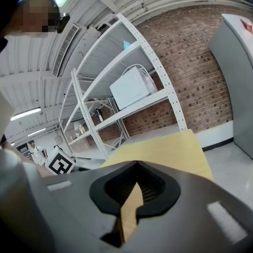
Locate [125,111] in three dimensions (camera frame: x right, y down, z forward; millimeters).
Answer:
(-7, -119, 584)

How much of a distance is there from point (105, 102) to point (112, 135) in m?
0.76

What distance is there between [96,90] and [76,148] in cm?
407.2

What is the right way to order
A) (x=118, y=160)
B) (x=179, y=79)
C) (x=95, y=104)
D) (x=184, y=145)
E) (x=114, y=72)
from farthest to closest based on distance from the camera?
1. (x=95, y=104)
2. (x=179, y=79)
3. (x=114, y=72)
4. (x=118, y=160)
5. (x=184, y=145)

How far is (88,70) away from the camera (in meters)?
0.89

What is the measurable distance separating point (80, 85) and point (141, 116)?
3.960ft

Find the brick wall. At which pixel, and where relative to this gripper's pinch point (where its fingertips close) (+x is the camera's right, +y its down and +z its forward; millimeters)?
[196, 89], offset (880, -539, 546)

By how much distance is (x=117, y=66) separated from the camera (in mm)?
569

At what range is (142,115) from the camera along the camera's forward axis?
1203mm

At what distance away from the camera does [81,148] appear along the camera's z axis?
10.755 ft

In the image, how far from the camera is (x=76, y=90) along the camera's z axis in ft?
2.98

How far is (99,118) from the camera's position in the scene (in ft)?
2.93

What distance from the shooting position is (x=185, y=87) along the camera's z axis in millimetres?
725

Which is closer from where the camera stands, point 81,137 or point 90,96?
point 90,96

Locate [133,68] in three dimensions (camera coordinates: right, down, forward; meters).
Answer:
(0.035, -0.424, 0.459)

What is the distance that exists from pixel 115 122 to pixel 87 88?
0.90 meters

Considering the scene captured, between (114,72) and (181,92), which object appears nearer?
(114,72)

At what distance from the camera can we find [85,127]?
227.2 cm
